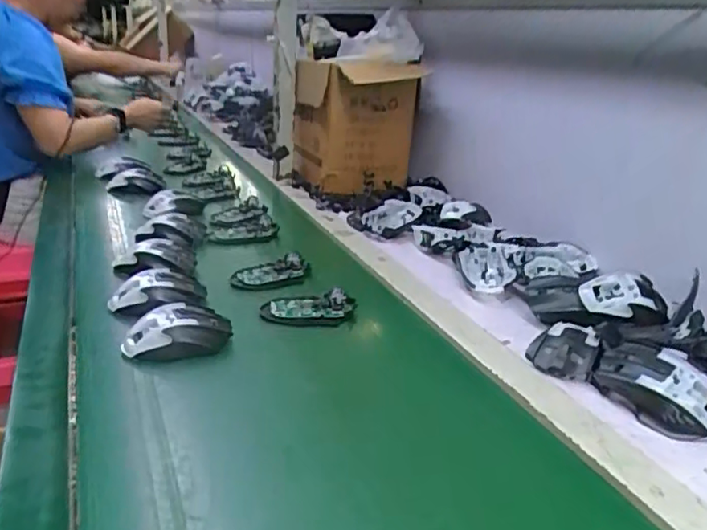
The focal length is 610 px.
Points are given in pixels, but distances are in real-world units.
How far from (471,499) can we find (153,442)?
0.271 metres

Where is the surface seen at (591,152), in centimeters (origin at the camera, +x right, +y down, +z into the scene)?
(37.9, -17.9, 99.6)

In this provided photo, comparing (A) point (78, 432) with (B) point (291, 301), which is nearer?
(A) point (78, 432)

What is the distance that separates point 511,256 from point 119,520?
2.117 ft

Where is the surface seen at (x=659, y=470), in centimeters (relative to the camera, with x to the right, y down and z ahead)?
(25.7, 17.3, 52.8)

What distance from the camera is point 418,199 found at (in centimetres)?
114.9

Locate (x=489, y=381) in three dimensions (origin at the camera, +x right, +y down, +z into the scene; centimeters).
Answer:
(14.0, 12.1, 63.9)

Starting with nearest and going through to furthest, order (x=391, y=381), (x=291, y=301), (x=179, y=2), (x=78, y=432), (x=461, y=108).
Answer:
(x=78, y=432), (x=391, y=381), (x=291, y=301), (x=461, y=108), (x=179, y=2)

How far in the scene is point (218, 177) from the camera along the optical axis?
1.320 m

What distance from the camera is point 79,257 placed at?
954 mm

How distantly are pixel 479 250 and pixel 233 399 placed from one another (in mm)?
467

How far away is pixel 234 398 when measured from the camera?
605mm

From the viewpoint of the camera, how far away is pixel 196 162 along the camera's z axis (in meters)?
1.412

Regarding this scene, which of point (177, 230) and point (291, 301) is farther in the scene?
point (177, 230)

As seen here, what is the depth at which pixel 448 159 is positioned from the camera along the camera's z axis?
4.205ft

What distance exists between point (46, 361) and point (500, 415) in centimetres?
45.3

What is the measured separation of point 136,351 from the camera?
0.645 m

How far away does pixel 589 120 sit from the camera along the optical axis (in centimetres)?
95.4

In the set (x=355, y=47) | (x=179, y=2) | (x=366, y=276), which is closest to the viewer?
(x=366, y=276)

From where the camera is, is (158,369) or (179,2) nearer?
(158,369)

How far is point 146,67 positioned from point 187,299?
1566 mm

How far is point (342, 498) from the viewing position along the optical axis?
1.555ft

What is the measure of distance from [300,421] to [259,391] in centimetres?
6.6
